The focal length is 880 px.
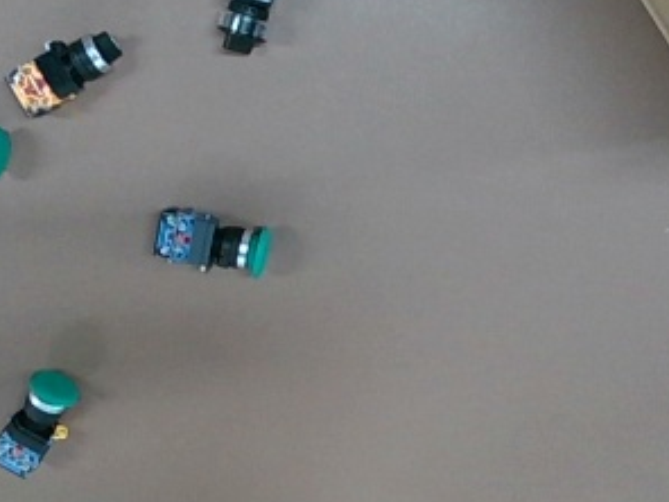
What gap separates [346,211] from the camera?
0.638m

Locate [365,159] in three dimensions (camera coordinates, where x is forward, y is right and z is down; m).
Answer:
(0.630, 0.022, -0.066)

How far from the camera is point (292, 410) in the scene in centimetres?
67.2

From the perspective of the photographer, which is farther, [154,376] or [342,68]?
[154,376]

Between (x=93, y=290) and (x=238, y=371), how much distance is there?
0.124m

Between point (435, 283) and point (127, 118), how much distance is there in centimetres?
25.4

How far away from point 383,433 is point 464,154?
0.725 ft

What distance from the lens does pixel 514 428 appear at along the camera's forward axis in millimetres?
677

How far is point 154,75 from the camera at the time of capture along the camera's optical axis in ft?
2.016

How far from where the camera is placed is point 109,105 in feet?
2.030

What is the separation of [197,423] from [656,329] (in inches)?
13.94

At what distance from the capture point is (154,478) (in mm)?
683

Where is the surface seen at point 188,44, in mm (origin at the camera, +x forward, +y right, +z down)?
(610, -103, -146)

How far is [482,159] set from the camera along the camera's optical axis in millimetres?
631

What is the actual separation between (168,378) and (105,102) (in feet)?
0.694

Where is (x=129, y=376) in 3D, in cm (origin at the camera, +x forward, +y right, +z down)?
(66.4, -15.6, 9.5)

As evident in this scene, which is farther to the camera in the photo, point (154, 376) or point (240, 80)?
point (154, 376)

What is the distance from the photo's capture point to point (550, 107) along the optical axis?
62.3cm

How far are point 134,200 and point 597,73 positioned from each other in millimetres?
343

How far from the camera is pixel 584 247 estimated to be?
2.119 feet
